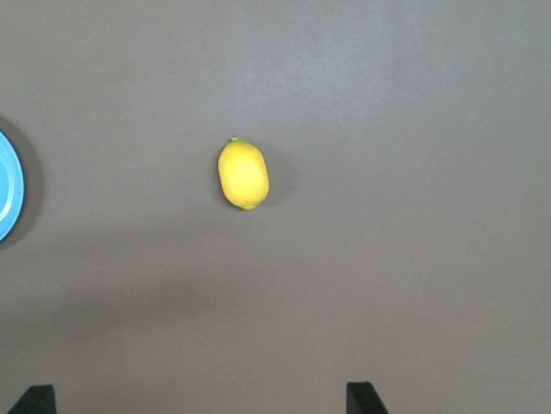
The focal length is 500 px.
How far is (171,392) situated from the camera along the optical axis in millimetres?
701

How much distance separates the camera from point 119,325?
682mm

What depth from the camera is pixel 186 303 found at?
68.3 centimetres

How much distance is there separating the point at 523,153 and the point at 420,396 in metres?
0.37

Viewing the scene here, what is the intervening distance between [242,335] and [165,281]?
133mm

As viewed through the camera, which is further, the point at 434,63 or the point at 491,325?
the point at 491,325

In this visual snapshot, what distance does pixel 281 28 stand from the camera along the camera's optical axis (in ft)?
2.09

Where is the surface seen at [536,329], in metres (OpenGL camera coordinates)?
(0.364, -0.171, -0.717)

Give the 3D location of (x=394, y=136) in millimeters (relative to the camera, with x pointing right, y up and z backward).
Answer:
(156, 93, -666)

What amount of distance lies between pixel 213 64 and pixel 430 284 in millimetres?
418

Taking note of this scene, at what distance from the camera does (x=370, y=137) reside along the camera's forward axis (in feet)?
2.18

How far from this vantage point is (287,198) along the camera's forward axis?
2.198 ft

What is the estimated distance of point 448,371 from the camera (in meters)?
0.72

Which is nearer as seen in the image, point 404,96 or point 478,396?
point 404,96

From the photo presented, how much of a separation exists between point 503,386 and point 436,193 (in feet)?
0.98

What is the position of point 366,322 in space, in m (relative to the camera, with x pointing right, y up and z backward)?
(0.126, -0.162, -0.702)

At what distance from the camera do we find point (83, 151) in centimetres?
64.4

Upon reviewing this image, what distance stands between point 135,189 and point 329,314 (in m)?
0.32

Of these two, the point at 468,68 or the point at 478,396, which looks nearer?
the point at 468,68

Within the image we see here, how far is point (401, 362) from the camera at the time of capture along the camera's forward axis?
0.71 m

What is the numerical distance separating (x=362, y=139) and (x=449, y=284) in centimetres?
23.4
